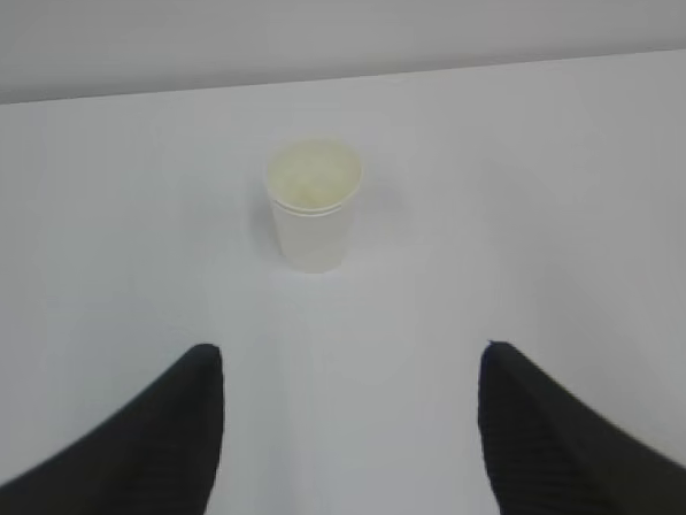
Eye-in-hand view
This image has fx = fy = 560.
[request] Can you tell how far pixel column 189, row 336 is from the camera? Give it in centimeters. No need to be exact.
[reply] Around 41 centimeters.
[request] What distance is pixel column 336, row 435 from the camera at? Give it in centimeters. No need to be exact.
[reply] 37 centimeters from the camera.
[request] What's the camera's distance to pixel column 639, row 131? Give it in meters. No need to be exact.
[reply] It's 0.56 meters away.
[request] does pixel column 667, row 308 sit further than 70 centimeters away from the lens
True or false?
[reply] false
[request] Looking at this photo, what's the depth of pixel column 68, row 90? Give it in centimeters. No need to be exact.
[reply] Roughly 58 centimeters from the viewpoint.
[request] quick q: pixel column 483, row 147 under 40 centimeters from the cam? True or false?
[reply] false
